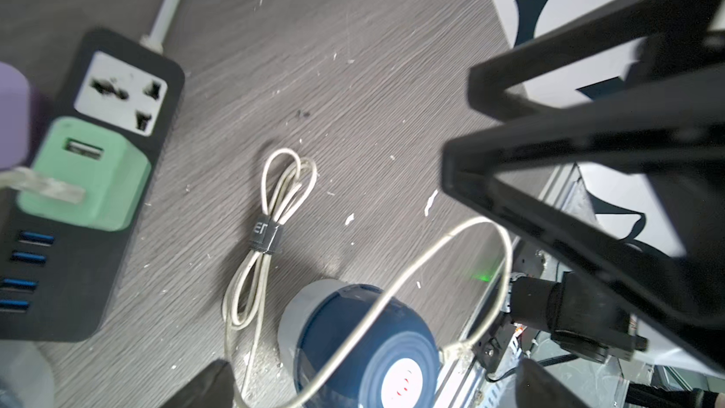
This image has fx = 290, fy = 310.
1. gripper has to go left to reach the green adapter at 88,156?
yes
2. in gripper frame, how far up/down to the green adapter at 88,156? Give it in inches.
2.0 in up
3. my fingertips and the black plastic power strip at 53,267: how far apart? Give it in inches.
around 6.8 in
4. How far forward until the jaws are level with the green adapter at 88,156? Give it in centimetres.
around 6.4 cm
